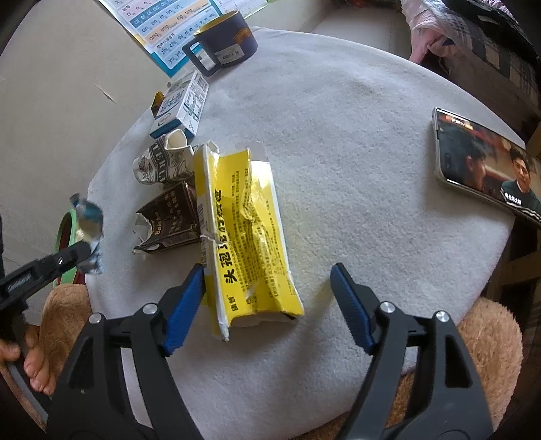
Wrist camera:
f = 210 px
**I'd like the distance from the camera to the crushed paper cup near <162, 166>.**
Approximately 18.0 cm.

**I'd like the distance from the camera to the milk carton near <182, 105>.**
Approximately 20.4 cm.

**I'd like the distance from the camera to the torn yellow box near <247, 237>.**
Approximately 11.1 cm.

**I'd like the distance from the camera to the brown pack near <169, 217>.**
Approximately 17.1 cm.

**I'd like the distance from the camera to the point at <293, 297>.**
Approximately 10.9 cm.

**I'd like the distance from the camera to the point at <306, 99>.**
Approximately 18.3 cm.

